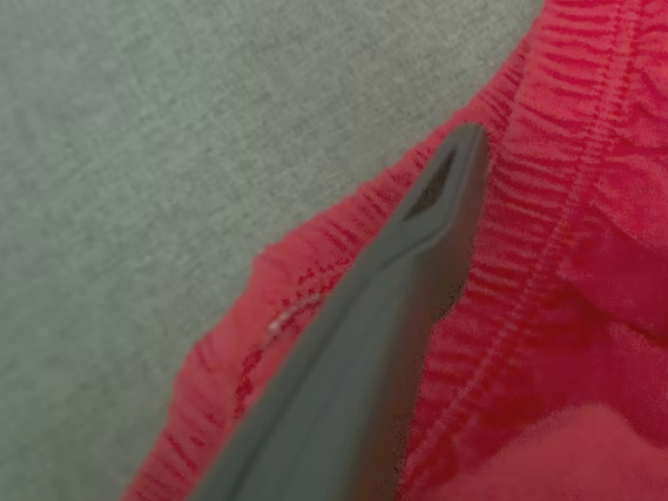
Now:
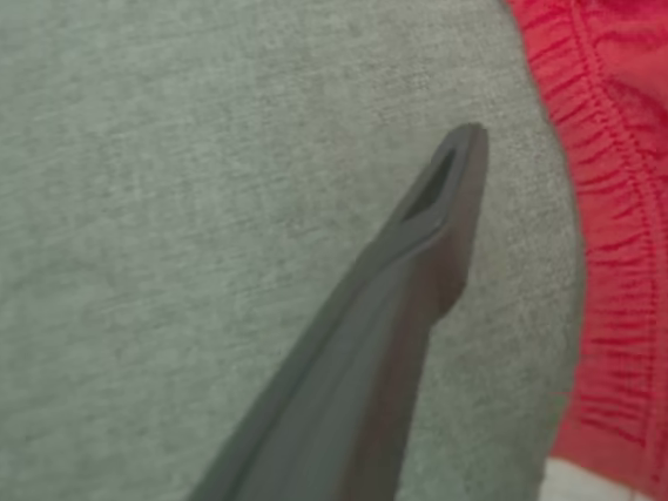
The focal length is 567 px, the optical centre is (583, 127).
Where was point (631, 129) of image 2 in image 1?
moved
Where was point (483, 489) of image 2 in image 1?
out of view
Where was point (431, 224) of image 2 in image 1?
on the gripper
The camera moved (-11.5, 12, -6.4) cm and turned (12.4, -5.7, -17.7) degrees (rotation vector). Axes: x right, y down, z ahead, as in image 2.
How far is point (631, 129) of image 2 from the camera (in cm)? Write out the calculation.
In image 1: it moved, so can't triangulate
Depth by eye ≈ 11.4 cm
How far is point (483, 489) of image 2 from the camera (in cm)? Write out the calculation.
In image 1: out of view, so can't triangulate
Depth by eye ≈ 10.0 cm
